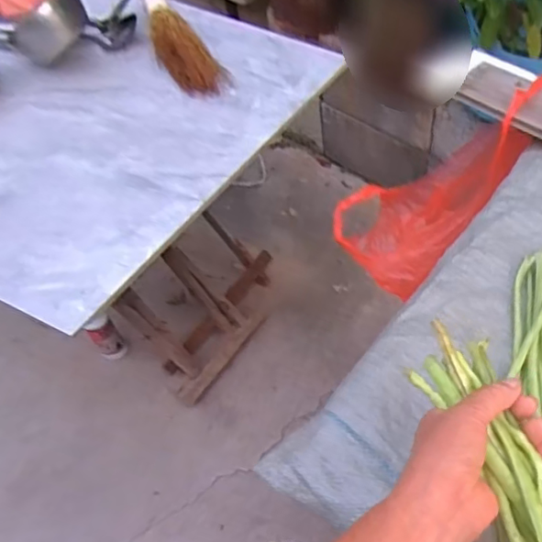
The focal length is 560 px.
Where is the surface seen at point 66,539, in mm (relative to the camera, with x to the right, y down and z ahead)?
(-427, 573, 1193)

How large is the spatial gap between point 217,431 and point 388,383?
0.888m

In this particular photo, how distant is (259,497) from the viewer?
1.158 meters

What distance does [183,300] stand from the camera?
1615 millimetres

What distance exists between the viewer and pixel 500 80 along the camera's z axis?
741 mm

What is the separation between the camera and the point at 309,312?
1496mm

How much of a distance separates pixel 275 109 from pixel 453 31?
0.506 metres

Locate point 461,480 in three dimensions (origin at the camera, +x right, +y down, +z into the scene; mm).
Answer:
(109, 119, 292)

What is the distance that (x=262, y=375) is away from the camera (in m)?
1.358

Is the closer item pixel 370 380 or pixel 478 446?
pixel 478 446

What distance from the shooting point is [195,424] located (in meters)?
1.317

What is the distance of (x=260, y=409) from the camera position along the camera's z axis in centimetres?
131.3

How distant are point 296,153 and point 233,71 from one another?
2.170 ft

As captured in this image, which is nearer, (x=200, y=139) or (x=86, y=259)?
(x=86, y=259)

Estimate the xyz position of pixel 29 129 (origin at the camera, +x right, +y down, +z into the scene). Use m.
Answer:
(-0.405, -0.220, 1.205)

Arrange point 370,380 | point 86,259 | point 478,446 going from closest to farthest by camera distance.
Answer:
point 478,446 < point 370,380 < point 86,259

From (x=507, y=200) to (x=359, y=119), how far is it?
3.660ft

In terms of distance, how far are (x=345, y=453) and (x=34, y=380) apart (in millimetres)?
1184

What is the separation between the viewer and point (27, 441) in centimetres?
135.6

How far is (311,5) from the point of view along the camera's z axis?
1615 mm

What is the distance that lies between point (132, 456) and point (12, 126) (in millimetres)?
676

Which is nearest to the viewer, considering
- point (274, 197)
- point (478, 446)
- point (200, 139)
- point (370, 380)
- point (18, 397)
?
point (478, 446)

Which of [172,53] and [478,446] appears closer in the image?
[478,446]
